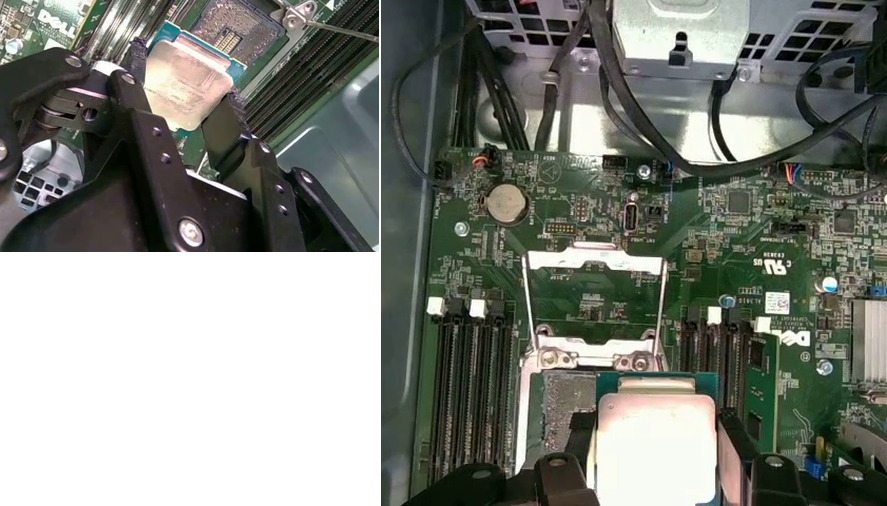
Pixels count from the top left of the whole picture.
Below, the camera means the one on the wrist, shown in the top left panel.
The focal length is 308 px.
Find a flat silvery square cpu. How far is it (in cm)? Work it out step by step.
Location: (187, 86)
Opposite edges: (148, 50), (217, 103)
Apparent size = sqrt((217 - 148)^2 + (103 - 50)^2) = 87 px
True size ≈ 4.3 cm
Depth = focal length * true size / apparent size = 308 * 4.3 / 87 = 15.2 cm
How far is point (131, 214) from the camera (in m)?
0.066
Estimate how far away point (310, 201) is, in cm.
10.4
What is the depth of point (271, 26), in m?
0.192
